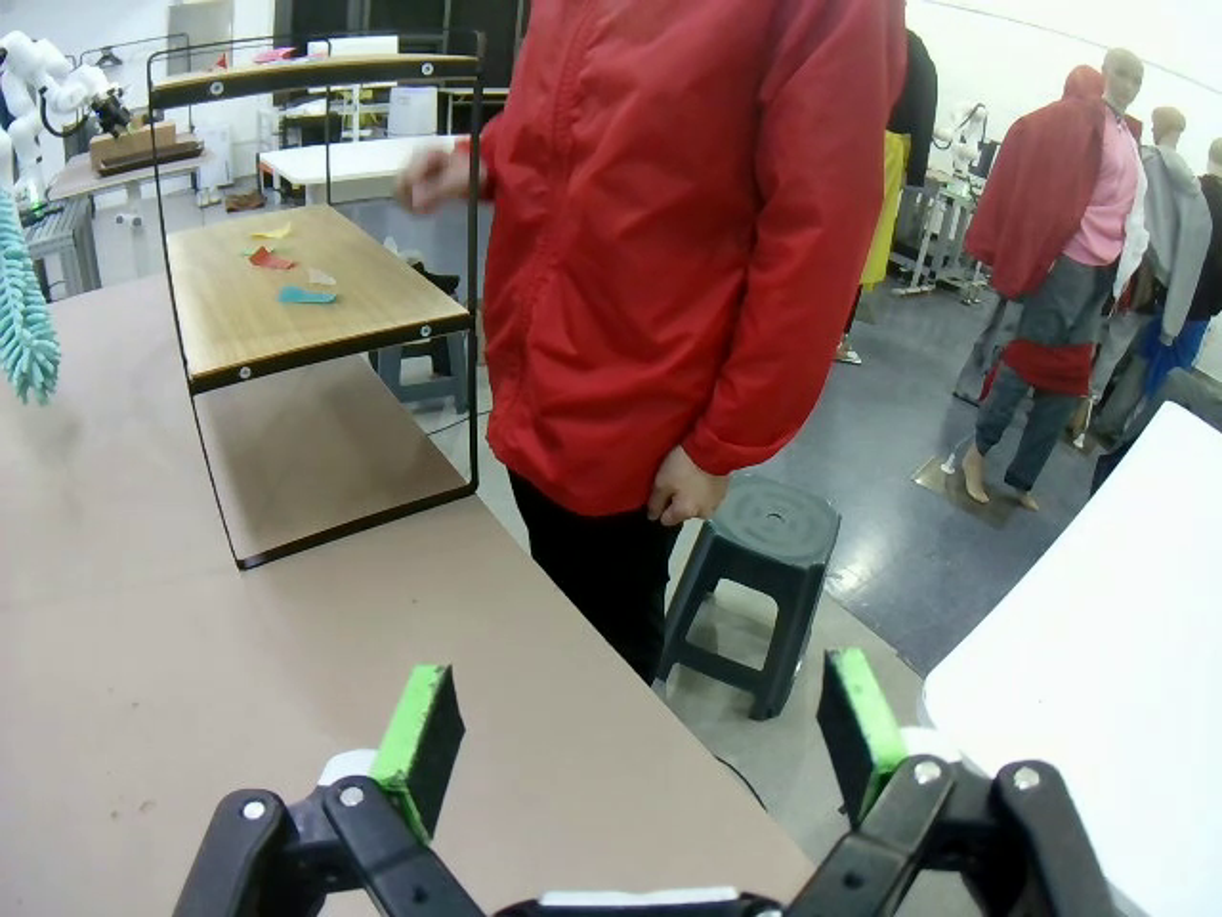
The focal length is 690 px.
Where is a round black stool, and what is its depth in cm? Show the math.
Location: (764, 526)
Endpoints: (720, 679), (784, 485)
Size in the image = √((784 - 720)² + (679 - 485)²) = 204 px
True size ≈ 42.5 cm
Distance = focal length × true size / size in the image = 690 × 42.5 / 204 = 143.8 cm
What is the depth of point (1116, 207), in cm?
159.2
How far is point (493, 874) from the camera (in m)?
0.313
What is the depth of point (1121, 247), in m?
1.634
